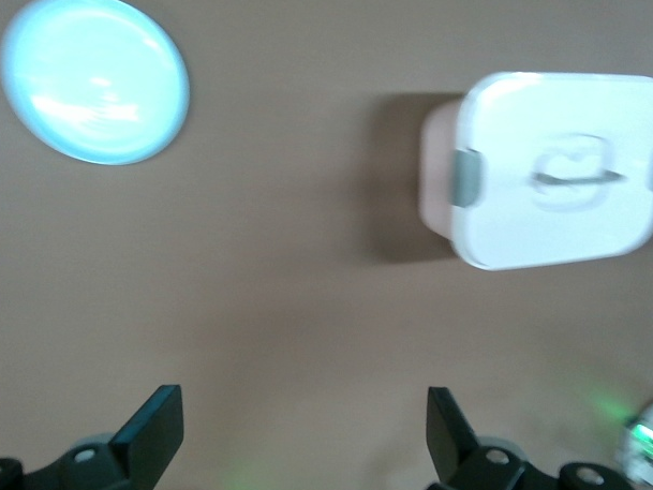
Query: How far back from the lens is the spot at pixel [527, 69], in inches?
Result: 25.5
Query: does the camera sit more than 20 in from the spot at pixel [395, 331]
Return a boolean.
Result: True
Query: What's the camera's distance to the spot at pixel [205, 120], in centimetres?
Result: 54.3
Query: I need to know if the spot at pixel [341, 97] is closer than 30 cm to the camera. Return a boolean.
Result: False
